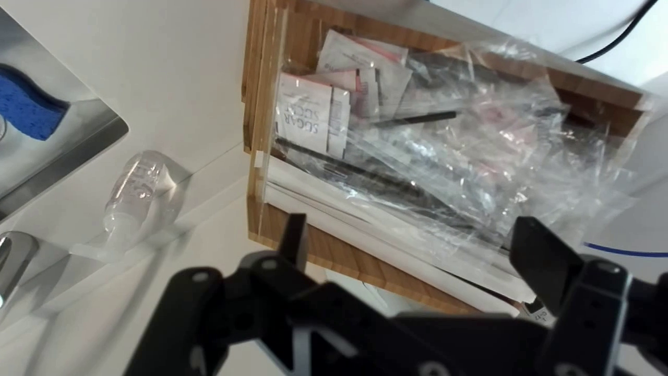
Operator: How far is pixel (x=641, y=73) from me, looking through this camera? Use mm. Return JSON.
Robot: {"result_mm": 706}
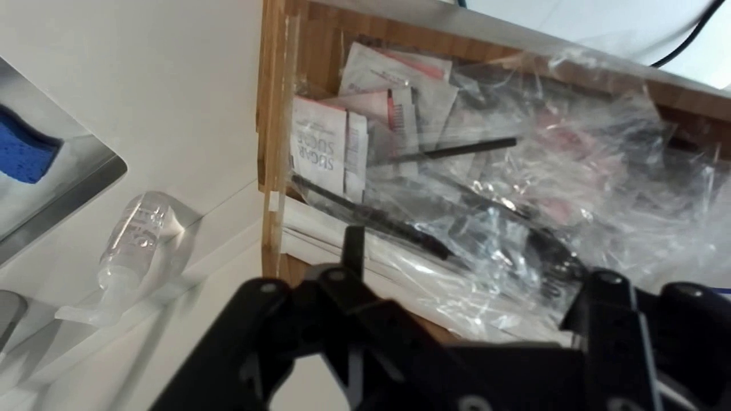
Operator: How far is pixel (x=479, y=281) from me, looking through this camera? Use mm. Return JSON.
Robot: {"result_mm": 226}
